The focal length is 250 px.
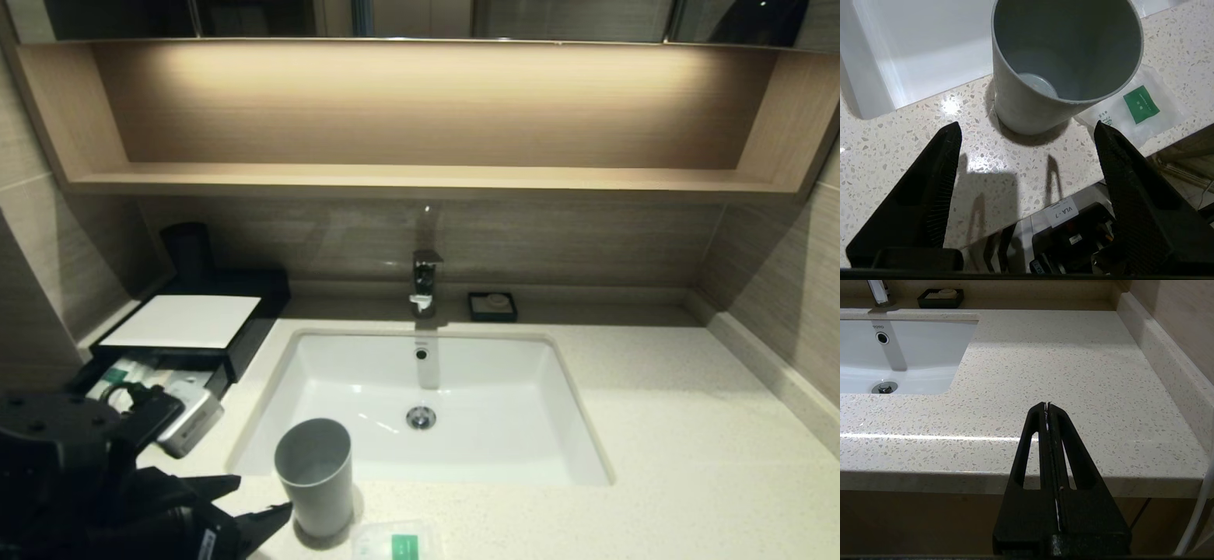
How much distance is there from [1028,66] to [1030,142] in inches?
2.60

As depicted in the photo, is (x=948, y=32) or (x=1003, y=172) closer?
(x=1003, y=172)

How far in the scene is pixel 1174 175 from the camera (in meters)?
1.174

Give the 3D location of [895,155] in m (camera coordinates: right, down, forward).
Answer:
(-0.108, 0.013, 0.201)

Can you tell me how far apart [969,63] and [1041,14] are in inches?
9.24

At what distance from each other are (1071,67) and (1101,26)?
45 millimetres

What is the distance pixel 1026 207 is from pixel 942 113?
108 millimetres

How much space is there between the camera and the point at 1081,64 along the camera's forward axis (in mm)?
188

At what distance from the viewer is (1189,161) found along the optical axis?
113.8cm

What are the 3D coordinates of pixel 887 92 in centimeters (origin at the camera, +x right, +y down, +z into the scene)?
(-18.6, -6.4, 32.6)

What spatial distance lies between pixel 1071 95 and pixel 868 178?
17.6 centimetres

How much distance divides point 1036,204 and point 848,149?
161 mm

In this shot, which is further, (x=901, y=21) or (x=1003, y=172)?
(x=901, y=21)

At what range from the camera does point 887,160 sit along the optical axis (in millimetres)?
199

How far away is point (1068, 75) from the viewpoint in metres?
0.208

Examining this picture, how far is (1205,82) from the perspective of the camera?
0.907 feet

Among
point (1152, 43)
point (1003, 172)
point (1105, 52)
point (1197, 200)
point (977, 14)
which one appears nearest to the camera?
point (1105, 52)

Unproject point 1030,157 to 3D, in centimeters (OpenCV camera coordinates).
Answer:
(0.3, 1.5, 22.2)

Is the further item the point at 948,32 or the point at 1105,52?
the point at 948,32

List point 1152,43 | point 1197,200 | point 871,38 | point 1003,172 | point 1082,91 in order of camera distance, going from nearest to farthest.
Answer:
point 1082,91 < point 1003,172 < point 1152,43 < point 871,38 < point 1197,200

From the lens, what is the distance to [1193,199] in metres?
1.128

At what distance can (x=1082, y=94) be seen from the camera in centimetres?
19.0

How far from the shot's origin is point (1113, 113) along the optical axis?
0.748ft
